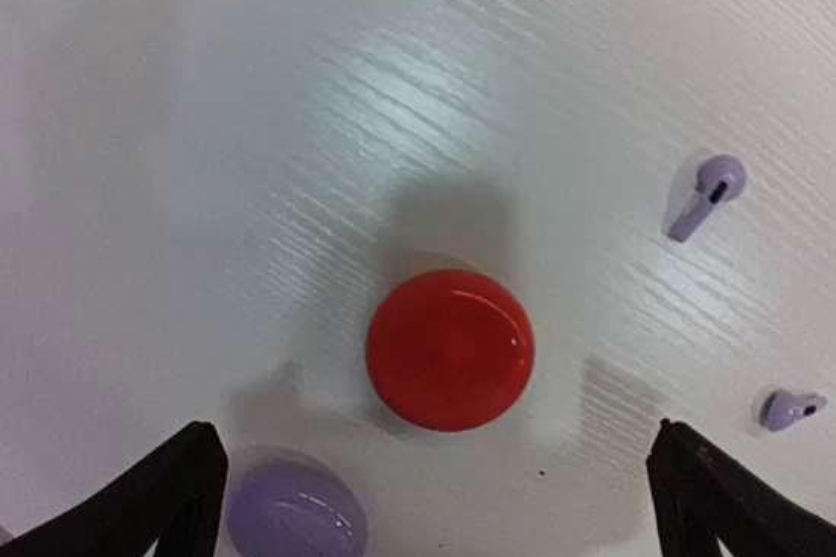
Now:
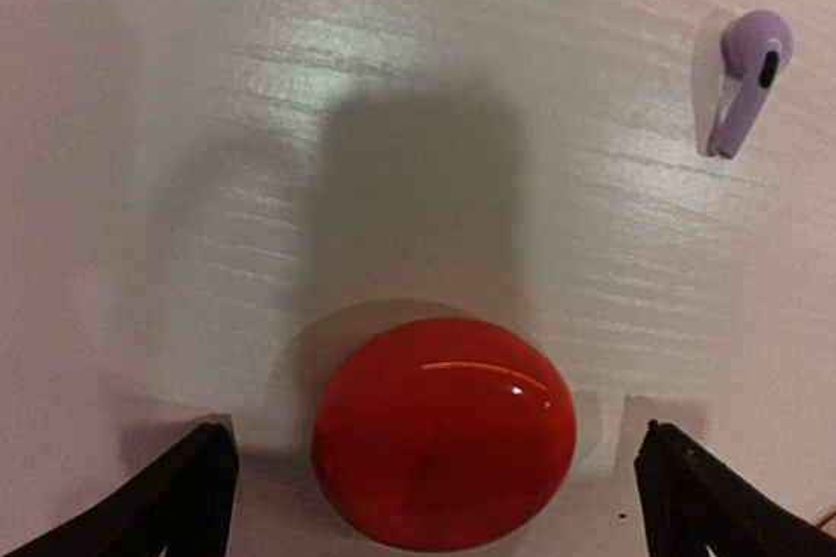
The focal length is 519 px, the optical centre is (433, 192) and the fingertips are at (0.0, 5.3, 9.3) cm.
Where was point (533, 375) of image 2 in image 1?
[512, 316]
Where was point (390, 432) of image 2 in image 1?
[419, 324]
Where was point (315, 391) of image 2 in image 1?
[377, 301]
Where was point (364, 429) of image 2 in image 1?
[407, 318]
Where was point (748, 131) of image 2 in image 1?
[696, 228]
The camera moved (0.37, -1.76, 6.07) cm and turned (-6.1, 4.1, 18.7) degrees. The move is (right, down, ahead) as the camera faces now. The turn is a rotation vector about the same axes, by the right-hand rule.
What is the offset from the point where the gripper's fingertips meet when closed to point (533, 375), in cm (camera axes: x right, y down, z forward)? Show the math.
In image 1: (512, 316)
Lens distortion: small
Without the rotation = (512, 316) rotated by (6.1, -4.1, -18.7) degrees = (500, 234)
Shift in y = 234 - 375 = -141 px
Pixels from centre = 234 - 192 = 42 px
Depth = (focal length × move down - pixels from centre × move ahead) / shift = (519 × (-1.76) - 42 × 6.07) / (-141) = (-913.44 - 254.94) / (-141) = -1168.38 / (-141) = 8.3 cm
Right of the camera ≈ 1.7 cm
Down from the camera ≈ 3.1 cm
Offset = (right, down, depth) - fingertips = (1.7, 3.1, 8.3) - (0.0, 5.3, 9.3) = (1.7, -2.2, -1.0) cm
Between the fingers? no
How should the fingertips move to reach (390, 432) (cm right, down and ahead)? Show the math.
In image 1: (419, 324)
Lens distortion: too large to triangulate
Depth ≈ 8.0 cm
Right of the camera ≈ -0.7 cm
Down from the camera ≈ 4.0 cm
Offset = (right, down, depth) - fingertips = (-0.7, 4.0, 8.0) - (0.0, 5.3, 9.3) = (-0.7, -1.3, -1.3) cm
Between the fingers? maybe
